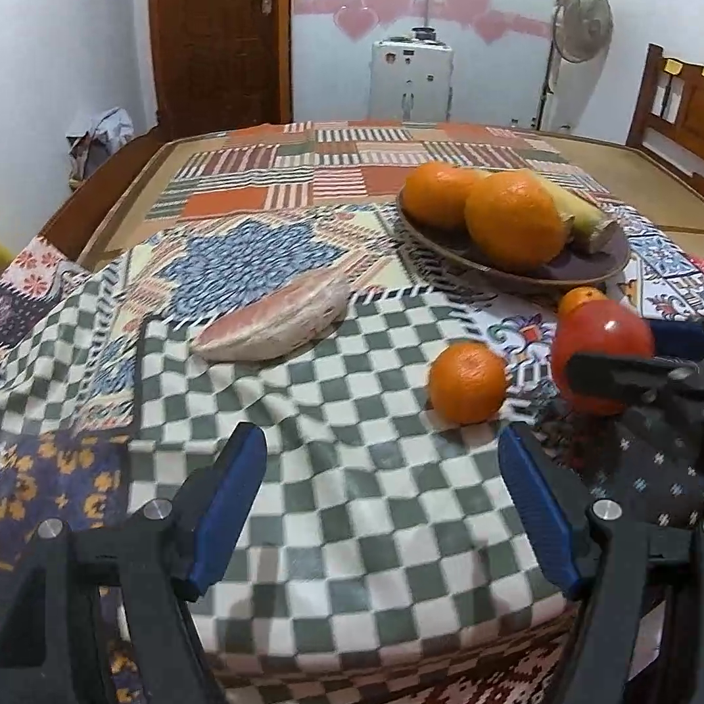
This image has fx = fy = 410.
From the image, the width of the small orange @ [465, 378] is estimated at 3.5 cm.
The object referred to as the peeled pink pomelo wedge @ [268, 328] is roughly 9.2 cm long.
